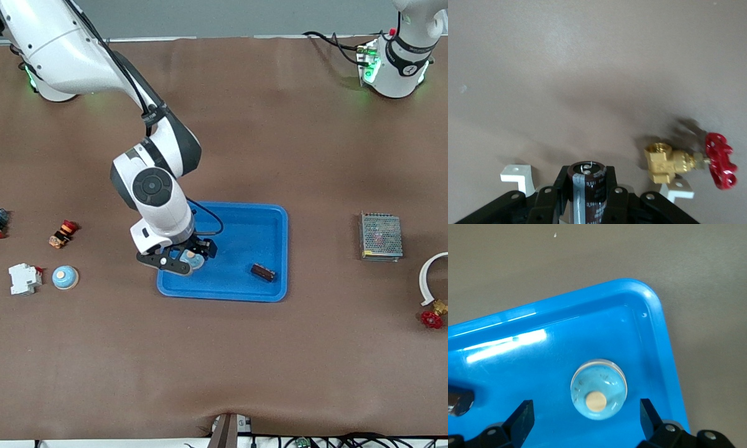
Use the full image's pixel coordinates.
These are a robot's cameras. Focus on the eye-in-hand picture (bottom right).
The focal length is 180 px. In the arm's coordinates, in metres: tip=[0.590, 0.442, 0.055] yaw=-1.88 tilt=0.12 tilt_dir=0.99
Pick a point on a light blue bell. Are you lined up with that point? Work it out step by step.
Light blue bell: at (598, 389)
Spot straight below the gripper: (588, 396)
Gap right in the picture ≈ 0.009 m
Gap up in the picture ≈ 0.006 m
Picture right, in the arm's axes = (cos(yaw), sin(yaw)) = (cos(-1.88), sin(-1.88)) = (-0.304, -0.953)
Picture up, in the arm's axes = (-sin(yaw), cos(yaw)) = (0.953, -0.304)
Move = gap right · picture right + gap up · picture up = 0.009 · (-0.304, -0.953) + 0.006 · (0.953, -0.304) = (0.003, -0.010) m
Target = tip + move = (0.590, 0.442) + (0.003, -0.010) = (0.593, 0.432) m
Distance to move = √(0.003² + (-0.010)²) = 0.010 m
Lined up (within 0.02 m)? 0.010 < 0.02, so yes
